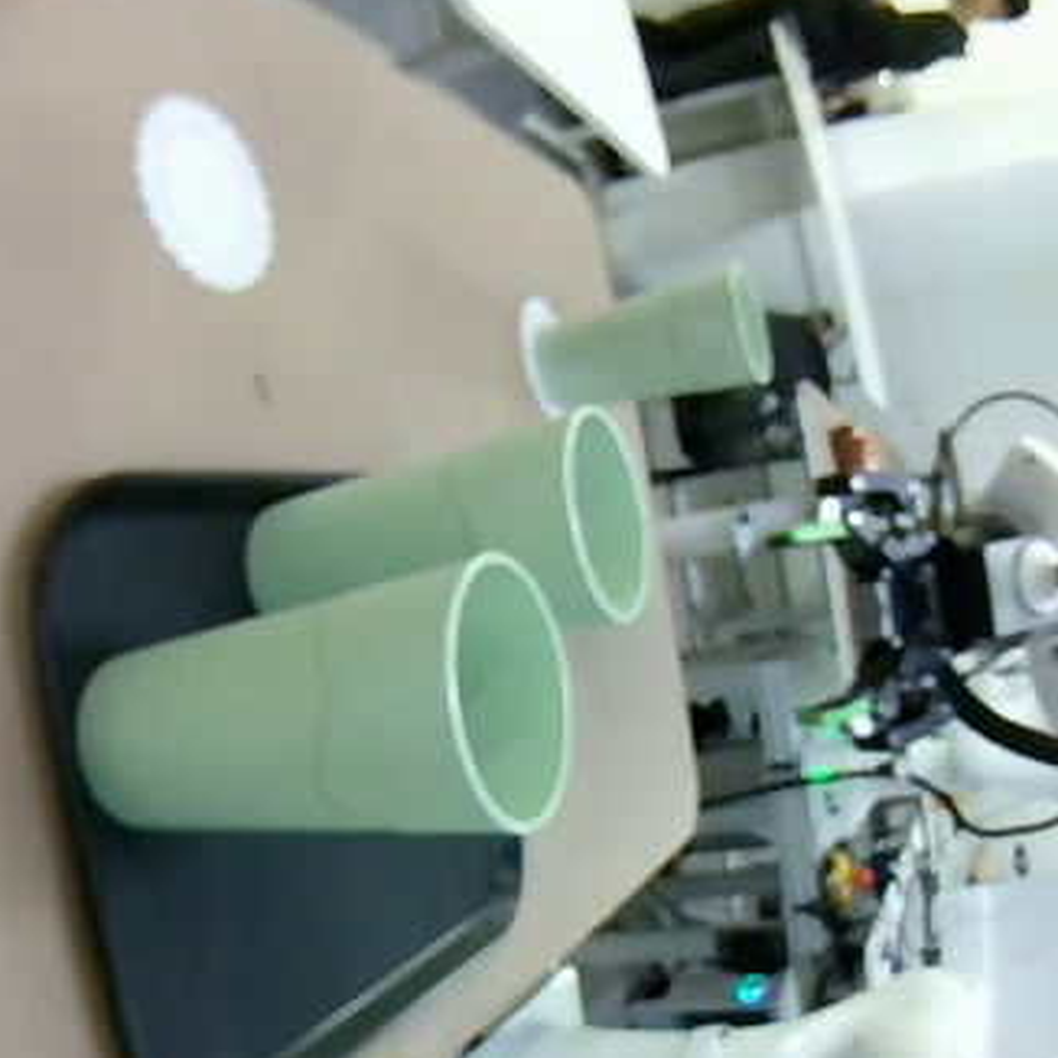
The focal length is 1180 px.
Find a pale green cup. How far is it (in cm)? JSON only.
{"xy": [405, 704], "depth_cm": 33.1}
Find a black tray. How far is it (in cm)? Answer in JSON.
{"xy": [258, 955], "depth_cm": 49.0}
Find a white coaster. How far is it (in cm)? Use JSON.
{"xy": [200, 183], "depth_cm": 51.0}
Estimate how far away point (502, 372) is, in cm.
78.6
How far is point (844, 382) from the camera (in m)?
3.200
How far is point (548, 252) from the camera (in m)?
0.897
